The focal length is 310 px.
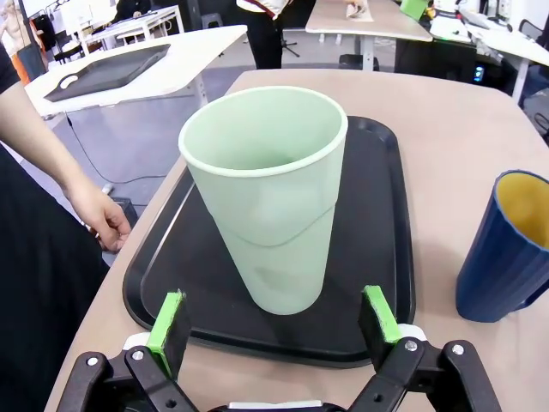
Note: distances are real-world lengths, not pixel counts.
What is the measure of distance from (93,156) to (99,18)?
239.7cm

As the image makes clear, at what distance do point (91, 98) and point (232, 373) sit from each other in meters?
0.822

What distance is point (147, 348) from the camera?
9.8cm

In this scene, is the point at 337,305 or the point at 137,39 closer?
the point at 337,305

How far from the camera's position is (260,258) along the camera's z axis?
7.11 inches

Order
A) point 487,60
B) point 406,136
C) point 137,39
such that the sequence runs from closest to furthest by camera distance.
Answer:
point 406,136 < point 487,60 < point 137,39

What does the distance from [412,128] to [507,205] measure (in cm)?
26.6

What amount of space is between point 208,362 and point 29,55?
378.3 centimetres

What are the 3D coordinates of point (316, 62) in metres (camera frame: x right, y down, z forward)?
(0.448, -1.546, 2.932)

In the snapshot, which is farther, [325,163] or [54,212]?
[54,212]

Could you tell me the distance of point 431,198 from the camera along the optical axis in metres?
0.323

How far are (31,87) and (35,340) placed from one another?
1403 mm

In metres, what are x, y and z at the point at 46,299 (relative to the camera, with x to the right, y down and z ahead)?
(-0.243, 0.094, 0.260)

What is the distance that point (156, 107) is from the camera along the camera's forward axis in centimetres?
264.0

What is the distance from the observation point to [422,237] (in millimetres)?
289

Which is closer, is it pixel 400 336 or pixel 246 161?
pixel 400 336

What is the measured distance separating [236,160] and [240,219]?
0.058 m

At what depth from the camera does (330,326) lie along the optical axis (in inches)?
9.34

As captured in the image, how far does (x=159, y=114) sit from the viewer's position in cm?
253.1

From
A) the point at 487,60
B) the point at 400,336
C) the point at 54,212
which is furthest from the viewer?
the point at 487,60

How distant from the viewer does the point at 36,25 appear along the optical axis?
3527mm

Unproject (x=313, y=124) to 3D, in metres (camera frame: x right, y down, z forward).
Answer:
(0.024, -0.053, 0.179)

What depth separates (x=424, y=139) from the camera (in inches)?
15.81
